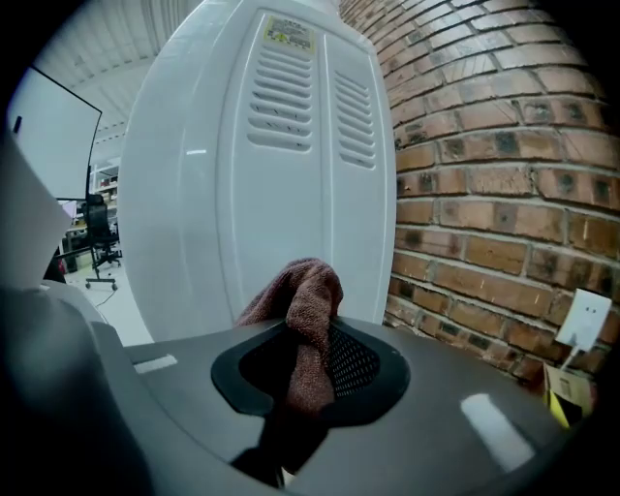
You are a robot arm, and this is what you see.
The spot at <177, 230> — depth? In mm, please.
76 millimetres
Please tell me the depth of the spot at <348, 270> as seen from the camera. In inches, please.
6.0 inches
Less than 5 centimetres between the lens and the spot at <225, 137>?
No
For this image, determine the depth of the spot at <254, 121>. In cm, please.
8.6 centimetres
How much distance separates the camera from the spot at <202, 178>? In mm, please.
78 millimetres
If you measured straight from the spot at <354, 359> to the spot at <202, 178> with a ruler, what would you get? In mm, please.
144 millimetres
